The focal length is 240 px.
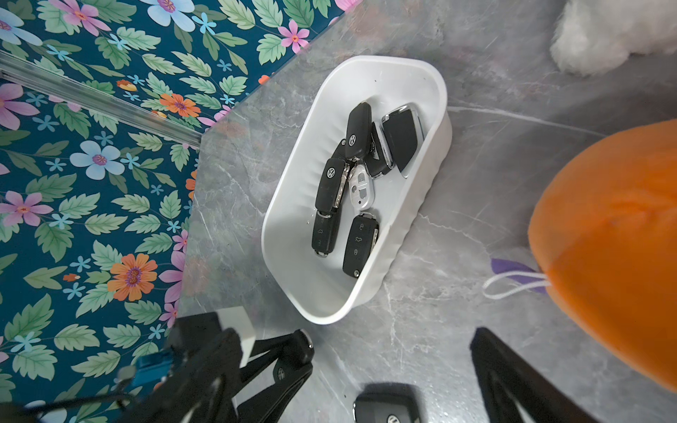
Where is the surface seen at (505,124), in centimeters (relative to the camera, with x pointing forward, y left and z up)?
(21.4, -14.2, 6.8)

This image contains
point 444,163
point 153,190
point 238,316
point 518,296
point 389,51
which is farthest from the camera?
point 153,190

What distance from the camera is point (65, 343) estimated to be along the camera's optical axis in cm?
48.9

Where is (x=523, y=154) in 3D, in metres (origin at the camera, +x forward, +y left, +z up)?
(0.201, -0.149, 0.041)

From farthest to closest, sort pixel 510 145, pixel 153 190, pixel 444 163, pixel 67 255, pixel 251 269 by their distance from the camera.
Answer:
pixel 153 190, pixel 67 255, pixel 251 269, pixel 444 163, pixel 510 145

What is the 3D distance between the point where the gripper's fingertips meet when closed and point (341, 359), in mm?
207

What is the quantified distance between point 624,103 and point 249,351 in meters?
0.308

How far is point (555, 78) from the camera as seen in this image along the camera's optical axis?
0.198 m

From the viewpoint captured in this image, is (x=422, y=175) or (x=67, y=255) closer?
(x=422, y=175)

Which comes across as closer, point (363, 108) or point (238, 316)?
point (238, 316)

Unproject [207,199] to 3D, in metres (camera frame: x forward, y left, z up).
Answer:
(0.575, 0.340, 0.016)

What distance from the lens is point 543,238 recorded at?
130mm

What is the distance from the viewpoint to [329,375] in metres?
0.274

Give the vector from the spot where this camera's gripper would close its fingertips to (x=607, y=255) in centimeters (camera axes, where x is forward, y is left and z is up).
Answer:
(0.3, -10.8, 3.2)

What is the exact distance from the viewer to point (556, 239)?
119 mm

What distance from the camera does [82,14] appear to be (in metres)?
0.411

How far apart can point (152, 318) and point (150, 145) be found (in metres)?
0.427

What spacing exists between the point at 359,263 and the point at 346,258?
0.065ft

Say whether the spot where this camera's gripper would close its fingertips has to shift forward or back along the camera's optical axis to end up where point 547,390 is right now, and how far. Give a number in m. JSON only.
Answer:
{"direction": "back", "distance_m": 0.031}

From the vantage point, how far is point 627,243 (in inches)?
3.68

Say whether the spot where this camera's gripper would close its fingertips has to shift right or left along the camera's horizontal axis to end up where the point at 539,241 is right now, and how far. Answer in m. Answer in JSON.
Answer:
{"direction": "right", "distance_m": 0.107}

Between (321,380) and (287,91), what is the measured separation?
435mm

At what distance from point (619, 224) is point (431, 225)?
144mm

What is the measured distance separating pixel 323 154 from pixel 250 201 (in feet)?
0.701

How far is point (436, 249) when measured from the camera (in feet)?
0.753

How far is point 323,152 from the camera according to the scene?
0.318 m

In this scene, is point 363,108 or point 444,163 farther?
point 363,108
